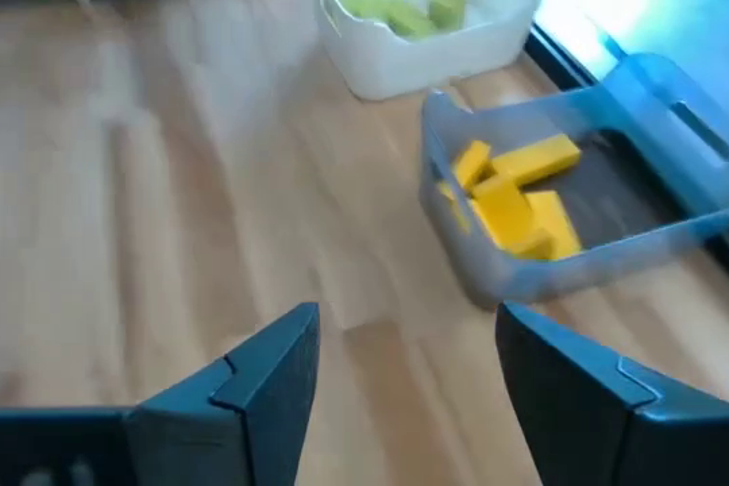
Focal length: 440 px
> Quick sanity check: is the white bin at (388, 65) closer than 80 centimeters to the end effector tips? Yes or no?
Yes
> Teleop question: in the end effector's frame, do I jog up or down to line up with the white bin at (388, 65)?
Up
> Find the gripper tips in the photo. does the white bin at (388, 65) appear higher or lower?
Higher
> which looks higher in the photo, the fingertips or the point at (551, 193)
The point at (551, 193)
